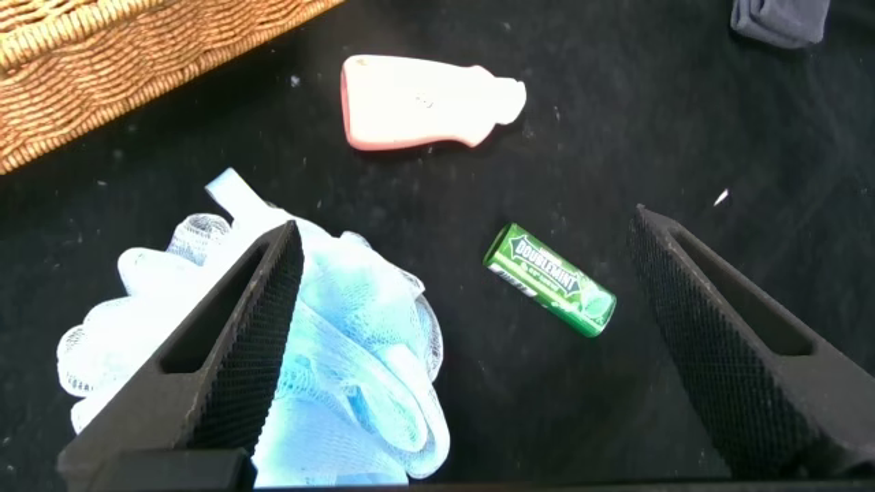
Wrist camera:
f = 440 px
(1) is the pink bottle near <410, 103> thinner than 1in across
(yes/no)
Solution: no
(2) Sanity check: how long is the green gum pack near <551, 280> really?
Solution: End to end, the green gum pack near <551, 280> spans about 3.3in.
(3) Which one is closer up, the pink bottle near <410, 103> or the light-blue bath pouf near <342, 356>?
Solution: From the camera's viewpoint, the closer of the pink bottle near <410, 103> and the light-blue bath pouf near <342, 356> is the light-blue bath pouf.
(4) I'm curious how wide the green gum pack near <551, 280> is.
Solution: The width of the green gum pack near <551, 280> is 1.2in.
